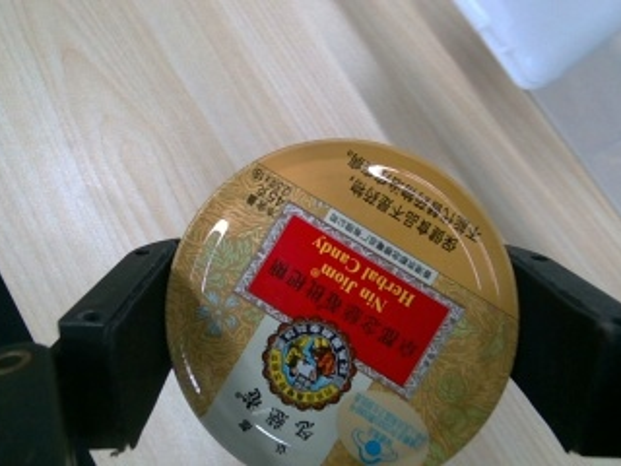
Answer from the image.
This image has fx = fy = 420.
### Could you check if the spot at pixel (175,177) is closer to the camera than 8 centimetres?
No

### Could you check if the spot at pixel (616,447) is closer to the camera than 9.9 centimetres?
Yes

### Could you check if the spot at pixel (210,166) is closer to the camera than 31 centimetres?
Yes

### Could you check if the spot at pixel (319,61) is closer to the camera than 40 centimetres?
Yes

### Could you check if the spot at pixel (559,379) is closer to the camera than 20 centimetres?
Yes

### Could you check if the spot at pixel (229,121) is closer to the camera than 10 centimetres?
No

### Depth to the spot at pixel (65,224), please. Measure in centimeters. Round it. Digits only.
17

